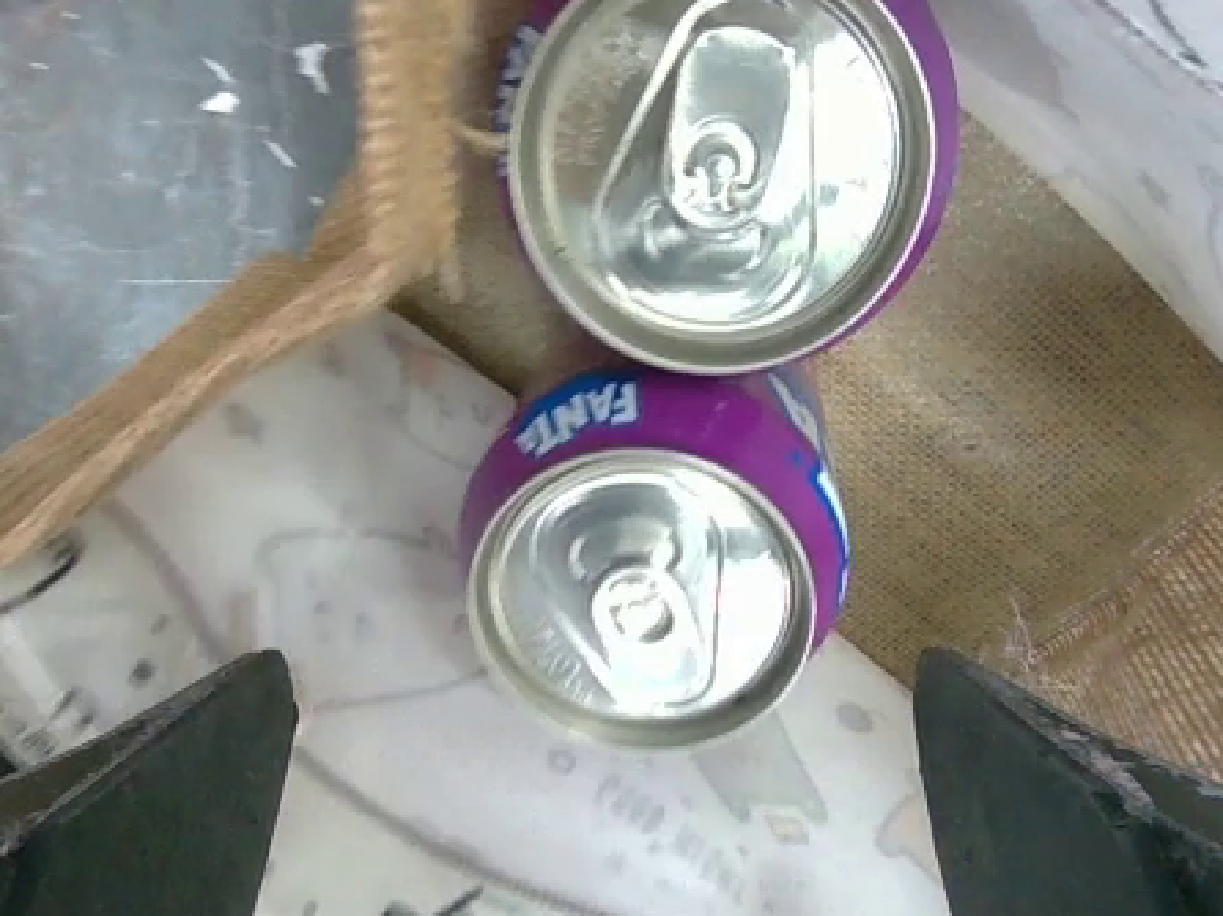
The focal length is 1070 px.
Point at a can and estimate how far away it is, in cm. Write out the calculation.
Position in the image: (728, 86)
Opposite edges: (535, 8), (916, 262)
Size in pixels = sqrt((916 - 535)^2 + (262 - 8)^2) = 458 px
True size: about 5.8 cm
Distance = focal length * true size / size in pixels = 1070 * 5.8 / 458 = 13.6 cm
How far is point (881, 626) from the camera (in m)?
0.289
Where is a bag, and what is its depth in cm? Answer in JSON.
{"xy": [1155, 456], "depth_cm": 25.9}
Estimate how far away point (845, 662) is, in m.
0.264
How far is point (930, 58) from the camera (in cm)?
13.5
